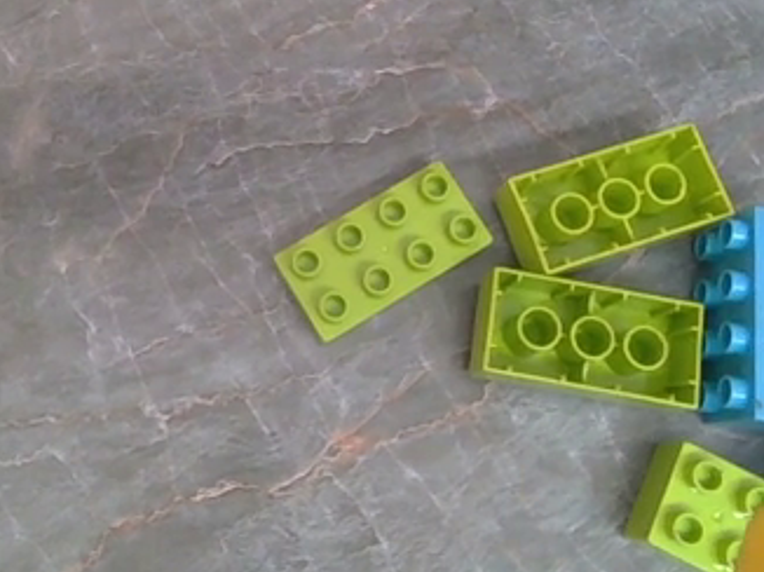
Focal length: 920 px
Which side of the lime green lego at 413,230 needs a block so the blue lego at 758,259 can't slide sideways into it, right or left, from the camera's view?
Right
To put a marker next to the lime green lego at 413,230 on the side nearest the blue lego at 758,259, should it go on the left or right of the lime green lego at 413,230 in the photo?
Right
